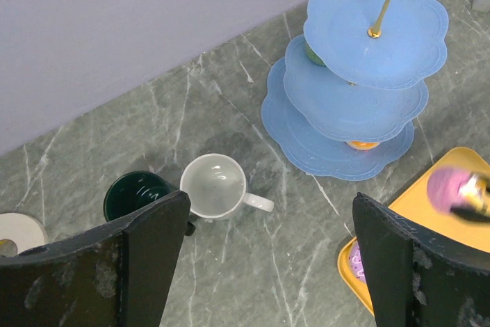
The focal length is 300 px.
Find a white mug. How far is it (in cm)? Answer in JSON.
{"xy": [213, 181], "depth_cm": 45.0}
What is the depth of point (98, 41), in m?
0.422
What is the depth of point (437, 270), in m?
0.069
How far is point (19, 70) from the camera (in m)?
0.397
